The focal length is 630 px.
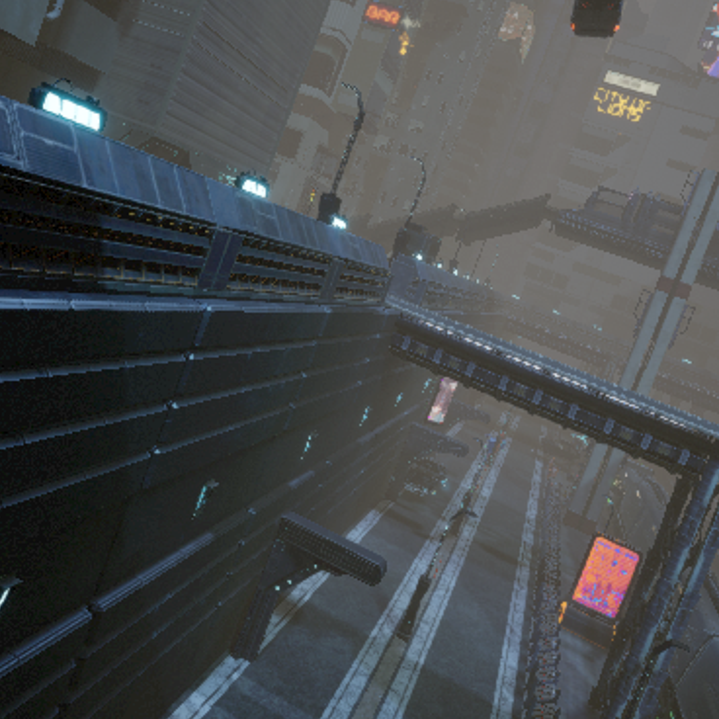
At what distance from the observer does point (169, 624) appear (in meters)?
15.9

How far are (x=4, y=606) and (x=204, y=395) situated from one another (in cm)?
452

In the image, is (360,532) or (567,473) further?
(567,473)

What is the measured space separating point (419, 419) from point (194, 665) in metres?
22.5

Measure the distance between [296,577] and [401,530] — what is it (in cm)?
1511

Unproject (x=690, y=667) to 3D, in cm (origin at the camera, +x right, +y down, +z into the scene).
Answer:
(1260, 1149, 2413)

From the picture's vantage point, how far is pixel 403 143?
70030mm

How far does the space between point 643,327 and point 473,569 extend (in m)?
21.3

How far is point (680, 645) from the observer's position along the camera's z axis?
20039mm

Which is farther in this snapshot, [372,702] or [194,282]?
[372,702]

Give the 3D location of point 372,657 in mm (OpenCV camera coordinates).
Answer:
(595, 10656, 24104)

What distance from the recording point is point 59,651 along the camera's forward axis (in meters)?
11.8

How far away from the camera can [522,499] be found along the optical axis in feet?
158

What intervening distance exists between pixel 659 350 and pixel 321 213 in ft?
102

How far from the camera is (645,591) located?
2470cm

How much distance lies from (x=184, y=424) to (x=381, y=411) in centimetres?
1773

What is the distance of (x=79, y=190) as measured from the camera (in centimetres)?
834

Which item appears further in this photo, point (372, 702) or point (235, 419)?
point (372, 702)

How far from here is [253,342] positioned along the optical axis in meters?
13.8

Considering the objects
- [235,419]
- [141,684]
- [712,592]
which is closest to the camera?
[235,419]

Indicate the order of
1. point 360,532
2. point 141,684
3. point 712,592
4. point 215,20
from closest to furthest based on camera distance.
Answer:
point 141,684, point 215,20, point 712,592, point 360,532

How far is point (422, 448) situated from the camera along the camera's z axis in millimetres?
37687

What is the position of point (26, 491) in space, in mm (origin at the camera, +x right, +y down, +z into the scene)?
(-4569, 1759, 9323)
